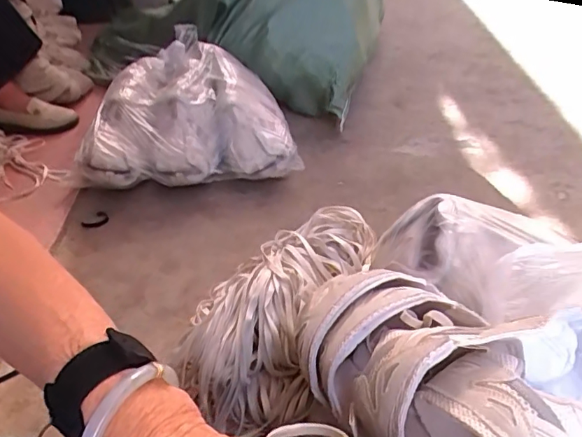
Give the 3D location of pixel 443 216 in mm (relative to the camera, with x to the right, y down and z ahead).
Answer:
(176, -3, 577)

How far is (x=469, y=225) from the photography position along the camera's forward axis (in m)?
0.572

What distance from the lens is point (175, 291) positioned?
91.8 cm

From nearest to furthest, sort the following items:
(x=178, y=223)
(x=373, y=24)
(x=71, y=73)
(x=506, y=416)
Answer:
(x=506, y=416) → (x=178, y=223) → (x=71, y=73) → (x=373, y=24)

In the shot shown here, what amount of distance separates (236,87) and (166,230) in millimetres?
396

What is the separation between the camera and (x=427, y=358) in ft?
1.291

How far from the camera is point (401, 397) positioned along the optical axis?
1.301ft

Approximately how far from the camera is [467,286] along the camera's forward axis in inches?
22.20

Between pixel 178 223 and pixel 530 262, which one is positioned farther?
pixel 178 223

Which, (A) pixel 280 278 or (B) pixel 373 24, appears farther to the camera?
(B) pixel 373 24

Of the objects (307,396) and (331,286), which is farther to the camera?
(307,396)

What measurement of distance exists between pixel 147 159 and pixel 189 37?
0.499 m

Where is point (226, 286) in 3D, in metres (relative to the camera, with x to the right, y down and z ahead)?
(-0.114, 0.119, 0.882)

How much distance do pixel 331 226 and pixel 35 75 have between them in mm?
1246

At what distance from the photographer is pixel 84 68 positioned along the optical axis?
175.6 centimetres

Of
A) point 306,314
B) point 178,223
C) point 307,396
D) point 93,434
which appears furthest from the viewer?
point 178,223

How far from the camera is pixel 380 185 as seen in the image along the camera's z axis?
1.156m

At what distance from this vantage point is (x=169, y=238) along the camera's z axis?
1084 mm

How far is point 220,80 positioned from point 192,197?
317 millimetres

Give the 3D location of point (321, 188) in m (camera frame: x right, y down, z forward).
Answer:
(0.070, -0.068, 1.148)

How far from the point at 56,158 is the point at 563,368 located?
1344 millimetres

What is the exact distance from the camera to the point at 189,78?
125.0cm

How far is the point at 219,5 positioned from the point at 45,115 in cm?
64.2
